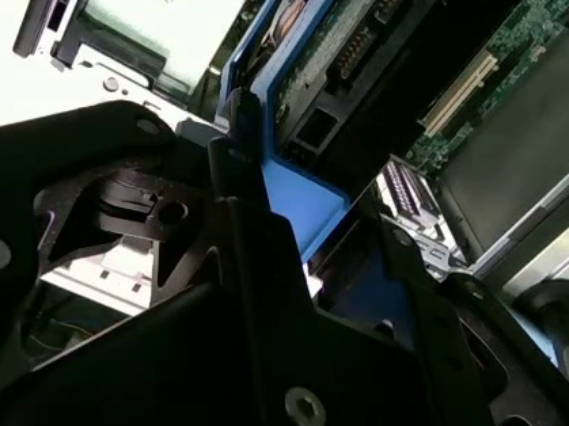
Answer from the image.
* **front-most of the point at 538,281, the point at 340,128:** the point at 340,128
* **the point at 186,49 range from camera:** 303 millimeters
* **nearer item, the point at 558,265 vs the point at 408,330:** the point at 408,330
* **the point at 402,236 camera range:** 134 millimeters
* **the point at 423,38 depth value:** 118 millimeters
